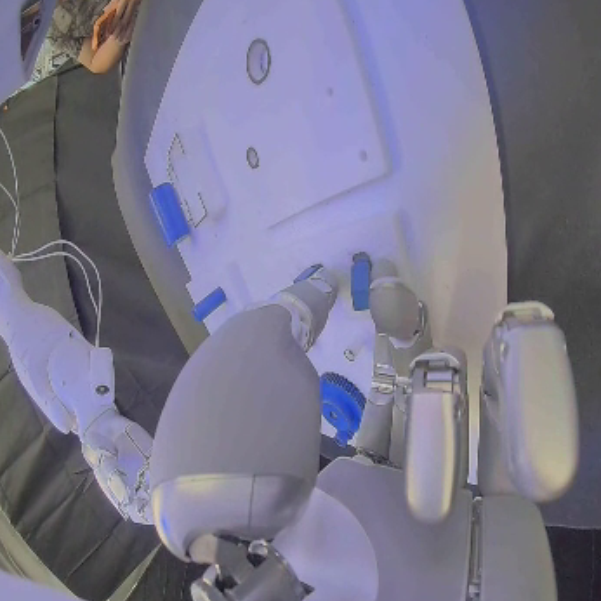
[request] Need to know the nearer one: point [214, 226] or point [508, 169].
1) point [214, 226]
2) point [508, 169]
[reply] 2)
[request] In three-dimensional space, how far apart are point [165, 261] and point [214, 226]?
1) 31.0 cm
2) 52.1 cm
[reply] 1)
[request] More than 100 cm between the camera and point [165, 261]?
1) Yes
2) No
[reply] 2)
